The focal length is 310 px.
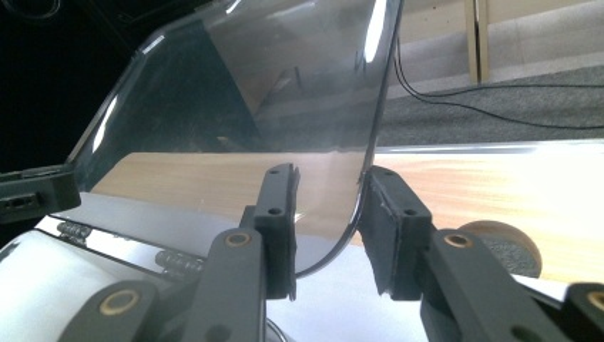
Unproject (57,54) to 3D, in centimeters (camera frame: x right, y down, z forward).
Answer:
(-87.6, -41.5, 110.4)

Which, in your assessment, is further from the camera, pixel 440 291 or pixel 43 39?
pixel 43 39

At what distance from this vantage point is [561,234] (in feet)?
0.59

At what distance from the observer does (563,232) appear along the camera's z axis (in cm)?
18.1

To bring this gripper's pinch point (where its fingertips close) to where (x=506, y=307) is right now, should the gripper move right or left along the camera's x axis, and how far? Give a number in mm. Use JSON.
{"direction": "right", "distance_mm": 24}

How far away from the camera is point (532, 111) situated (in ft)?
3.40

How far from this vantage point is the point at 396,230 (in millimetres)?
72

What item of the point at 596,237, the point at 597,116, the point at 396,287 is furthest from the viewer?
the point at 597,116

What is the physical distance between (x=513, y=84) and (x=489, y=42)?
18.5cm

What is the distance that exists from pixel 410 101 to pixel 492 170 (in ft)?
3.93

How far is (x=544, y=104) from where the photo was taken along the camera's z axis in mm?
1036

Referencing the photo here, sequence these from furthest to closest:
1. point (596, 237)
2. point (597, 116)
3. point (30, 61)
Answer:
point (30, 61), point (597, 116), point (596, 237)

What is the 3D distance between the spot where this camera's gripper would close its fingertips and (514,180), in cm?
17.4

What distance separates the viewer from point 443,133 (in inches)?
45.02

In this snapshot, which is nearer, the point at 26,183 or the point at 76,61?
the point at 26,183

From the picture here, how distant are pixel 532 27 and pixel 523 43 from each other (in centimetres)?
8.9

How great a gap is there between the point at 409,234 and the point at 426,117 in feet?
4.18

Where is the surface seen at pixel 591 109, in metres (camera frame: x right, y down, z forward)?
(0.901, -0.190, 0.955)

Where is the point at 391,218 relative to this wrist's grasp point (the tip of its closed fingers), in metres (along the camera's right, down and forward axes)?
(0.013, 0.005, -0.037)

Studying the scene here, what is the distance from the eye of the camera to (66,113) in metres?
1.11

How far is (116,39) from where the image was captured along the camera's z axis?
3.929 ft

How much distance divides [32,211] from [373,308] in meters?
0.21

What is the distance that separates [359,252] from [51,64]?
134.5 centimetres

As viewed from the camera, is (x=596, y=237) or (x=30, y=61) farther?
(x=30, y=61)

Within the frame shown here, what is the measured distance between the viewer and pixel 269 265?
77mm

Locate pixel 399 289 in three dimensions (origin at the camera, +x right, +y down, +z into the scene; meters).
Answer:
(0.024, 0.029, 0.075)

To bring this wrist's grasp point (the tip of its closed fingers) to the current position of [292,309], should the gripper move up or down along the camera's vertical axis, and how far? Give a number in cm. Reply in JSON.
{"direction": "down", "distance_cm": 8.0}
